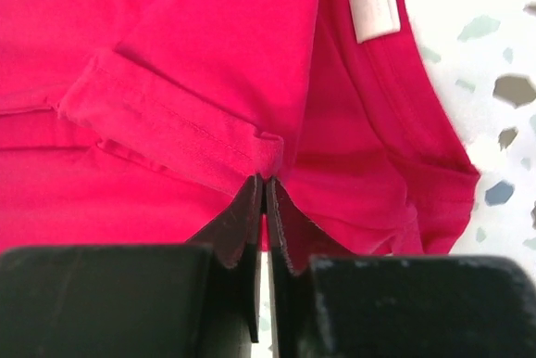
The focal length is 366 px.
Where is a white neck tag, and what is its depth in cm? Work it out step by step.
Location: (374, 8)
Edge pixels: (351, 13), (396, 5)
Apparent size = sqrt((396 - 351)^2 + (13 - 5)^2) = 46 px
Real size ≈ 2.5 cm
Depth = focal length * real size / apparent size = 366 * 2.5 / 46 = 19.9 cm
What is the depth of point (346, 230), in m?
0.218
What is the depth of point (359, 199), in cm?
20.6
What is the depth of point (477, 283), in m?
0.032
